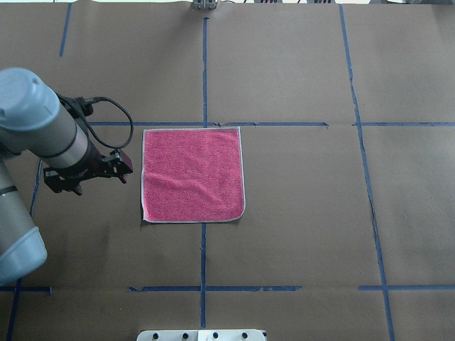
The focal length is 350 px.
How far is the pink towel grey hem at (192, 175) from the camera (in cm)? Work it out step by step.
True size: about 24.7 cm
Opposite edges: (141, 176), (243, 174)
Size in pixels = sqrt((243 - 141)^2 + (176 - 174)^2) = 102 px
Distance from the camera = focal length * true size / size in pixels = 350 * 24.7 / 102 = 84.8 cm
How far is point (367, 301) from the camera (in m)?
0.750
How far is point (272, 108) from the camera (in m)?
0.915
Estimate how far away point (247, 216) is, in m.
0.814
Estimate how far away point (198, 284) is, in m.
0.758
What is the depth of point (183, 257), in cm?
78.0
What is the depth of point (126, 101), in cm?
92.2
